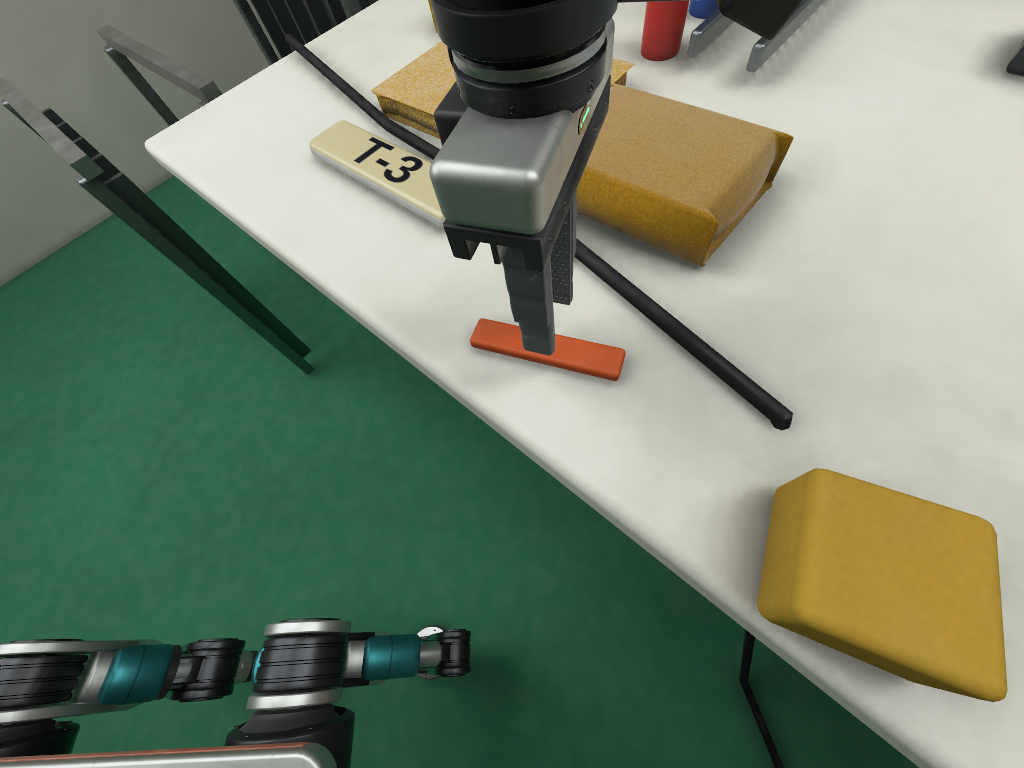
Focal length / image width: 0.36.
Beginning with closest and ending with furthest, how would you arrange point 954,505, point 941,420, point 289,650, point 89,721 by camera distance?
1. point 954,505
2. point 941,420
3. point 289,650
4. point 89,721

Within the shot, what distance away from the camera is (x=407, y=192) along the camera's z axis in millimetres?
468

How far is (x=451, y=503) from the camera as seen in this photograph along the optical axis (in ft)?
3.48

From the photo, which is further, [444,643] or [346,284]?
[444,643]

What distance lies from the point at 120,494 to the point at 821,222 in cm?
174.7

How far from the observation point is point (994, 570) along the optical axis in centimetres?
20.6

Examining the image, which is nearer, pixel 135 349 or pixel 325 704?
pixel 325 704

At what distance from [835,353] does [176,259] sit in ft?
3.77

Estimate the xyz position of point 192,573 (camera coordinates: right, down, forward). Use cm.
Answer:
(-84.4, 50.0, 106.5)

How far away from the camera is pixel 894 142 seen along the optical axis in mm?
436

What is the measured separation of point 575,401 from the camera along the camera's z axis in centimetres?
34.4

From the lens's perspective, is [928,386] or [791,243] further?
[791,243]

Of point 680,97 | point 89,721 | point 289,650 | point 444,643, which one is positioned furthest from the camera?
point 89,721

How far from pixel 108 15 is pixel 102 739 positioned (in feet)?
7.99

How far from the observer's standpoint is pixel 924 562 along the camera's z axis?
211mm

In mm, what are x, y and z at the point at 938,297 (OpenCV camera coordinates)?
(365, -74, 345)

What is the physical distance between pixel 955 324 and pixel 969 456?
0.12 metres

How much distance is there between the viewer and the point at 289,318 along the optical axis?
144.2 cm

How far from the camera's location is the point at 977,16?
51.9 centimetres

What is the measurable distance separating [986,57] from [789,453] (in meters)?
0.59

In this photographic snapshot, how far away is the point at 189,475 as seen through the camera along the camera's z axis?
3.941 feet

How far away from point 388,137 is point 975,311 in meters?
0.67

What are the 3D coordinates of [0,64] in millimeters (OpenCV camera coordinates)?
(-1849, -1155, 1458)
